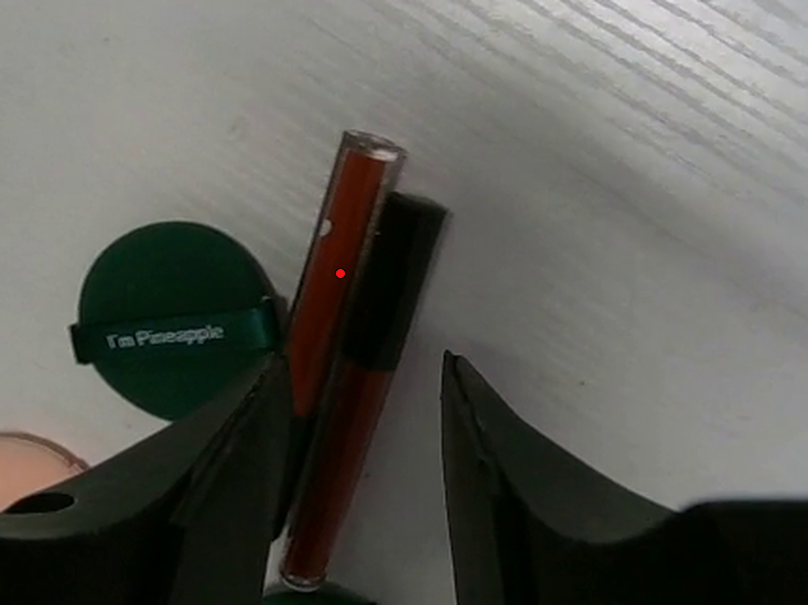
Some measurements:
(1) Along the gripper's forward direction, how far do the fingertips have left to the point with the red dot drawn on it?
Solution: 0.9 inches
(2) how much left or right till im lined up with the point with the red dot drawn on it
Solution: 0.2 inches to the left
